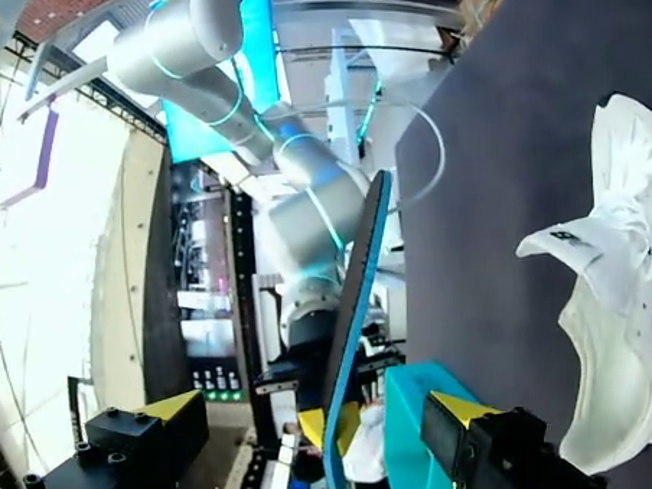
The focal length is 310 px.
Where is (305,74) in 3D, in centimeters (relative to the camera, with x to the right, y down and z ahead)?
(-25.1, -223.9, 354.8)

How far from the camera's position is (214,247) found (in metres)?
6.848

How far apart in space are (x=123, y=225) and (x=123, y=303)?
159.5 cm

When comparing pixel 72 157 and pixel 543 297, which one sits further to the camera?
pixel 72 157

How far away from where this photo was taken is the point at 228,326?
267.03 inches

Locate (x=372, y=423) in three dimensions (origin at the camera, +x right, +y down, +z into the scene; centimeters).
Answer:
(24.5, 89.1, 133.4)

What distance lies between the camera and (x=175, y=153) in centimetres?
152.6

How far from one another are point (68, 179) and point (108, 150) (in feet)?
3.460

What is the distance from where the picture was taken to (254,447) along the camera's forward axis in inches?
253.94

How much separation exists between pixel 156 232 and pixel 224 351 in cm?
320.7

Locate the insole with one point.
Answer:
[355,302]

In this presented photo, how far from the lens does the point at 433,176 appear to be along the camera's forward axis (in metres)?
0.692

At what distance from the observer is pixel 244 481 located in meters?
5.485

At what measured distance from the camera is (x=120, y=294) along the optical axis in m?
5.081

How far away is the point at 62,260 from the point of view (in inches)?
155.68

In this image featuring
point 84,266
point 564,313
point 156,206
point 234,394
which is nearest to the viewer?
point 564,313

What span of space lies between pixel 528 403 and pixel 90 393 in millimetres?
6783

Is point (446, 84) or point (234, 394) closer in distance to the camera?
point (446, 84)
